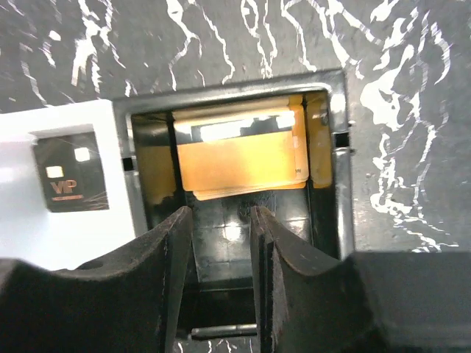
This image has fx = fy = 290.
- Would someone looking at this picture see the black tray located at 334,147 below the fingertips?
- no
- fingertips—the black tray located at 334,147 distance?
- 6.7 cm
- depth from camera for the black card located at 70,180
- 22.9 cm
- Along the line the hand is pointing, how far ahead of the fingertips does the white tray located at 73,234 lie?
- 4.0 cm
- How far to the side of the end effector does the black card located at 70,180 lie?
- left by 12.3 cm
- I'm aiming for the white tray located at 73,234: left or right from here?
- left
